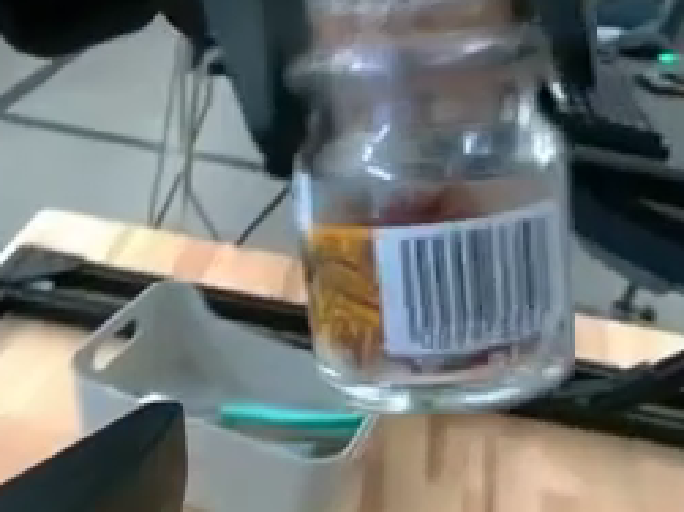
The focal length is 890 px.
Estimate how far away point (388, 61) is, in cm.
11.2
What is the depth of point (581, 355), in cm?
80.2
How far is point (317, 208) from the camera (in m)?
0.122
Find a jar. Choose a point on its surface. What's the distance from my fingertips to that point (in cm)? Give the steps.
Where the fingertips would meet: pixel (446, 435), depth ~ 11.0 cm
Jar: pixel (431, 162), depth ~ 11.5 cm
Ahead = object depth - fingertip depth = 11.5 - 11.0 = 0.5 cm
Right of the fingertips ~ -0.1 cm
Down from the fingertips ~ -3.4 cm
Straight-line distance = sqrt(ahead**2 + right**2 + down**2) = sqrt(0.5**2 + (-0.1)**2 + (-3.4)**2) = 3.4 cm
